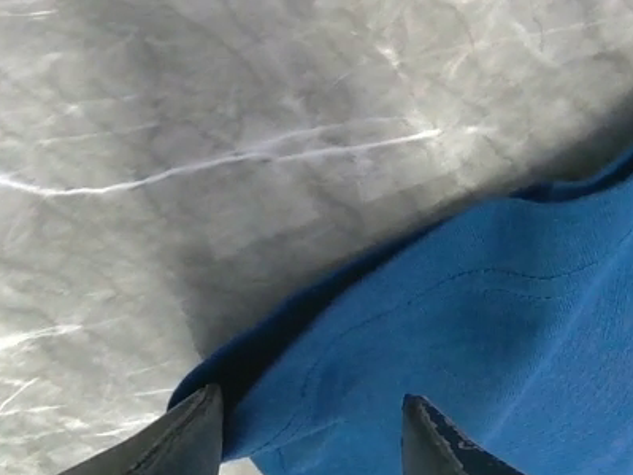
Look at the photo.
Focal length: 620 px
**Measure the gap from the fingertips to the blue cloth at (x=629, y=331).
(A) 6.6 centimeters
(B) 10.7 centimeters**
B

